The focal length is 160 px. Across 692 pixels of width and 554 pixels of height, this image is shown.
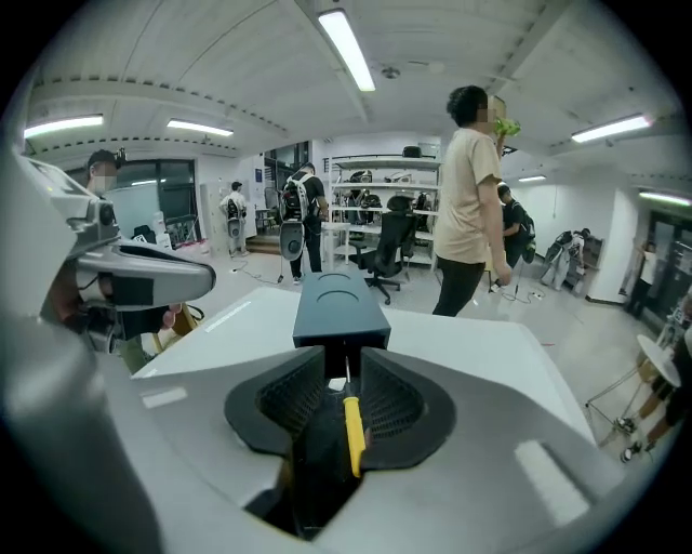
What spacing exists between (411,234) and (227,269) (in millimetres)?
3192

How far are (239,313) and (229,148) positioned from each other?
560.5 cm

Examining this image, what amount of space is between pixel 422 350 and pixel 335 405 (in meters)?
0.188

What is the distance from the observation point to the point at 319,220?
1.863 metres

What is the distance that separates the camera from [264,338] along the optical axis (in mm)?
303

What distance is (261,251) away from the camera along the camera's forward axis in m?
3.800

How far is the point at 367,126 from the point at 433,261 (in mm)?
3024

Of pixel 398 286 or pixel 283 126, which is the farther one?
pixel 283 126

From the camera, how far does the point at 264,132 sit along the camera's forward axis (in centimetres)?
294.4

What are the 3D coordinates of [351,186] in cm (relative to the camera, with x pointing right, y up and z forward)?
(13.2, 147.2, 267.8)

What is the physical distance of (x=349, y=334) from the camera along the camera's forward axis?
228mm

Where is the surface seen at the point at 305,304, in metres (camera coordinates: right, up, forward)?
(-0.073, -0.064, 0.300)

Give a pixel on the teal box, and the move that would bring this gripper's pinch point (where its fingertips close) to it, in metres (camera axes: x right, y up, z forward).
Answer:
(337, 306), offset (-0.005, -0.013, 0.188)

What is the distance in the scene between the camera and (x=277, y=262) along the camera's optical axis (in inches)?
124.00

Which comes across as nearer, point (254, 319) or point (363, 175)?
point (254, 319)

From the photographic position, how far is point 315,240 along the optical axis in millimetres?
1937

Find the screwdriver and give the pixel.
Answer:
(351,433)

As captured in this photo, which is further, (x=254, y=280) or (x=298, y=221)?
(x=254, y=280)

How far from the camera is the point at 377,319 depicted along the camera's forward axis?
258 mm
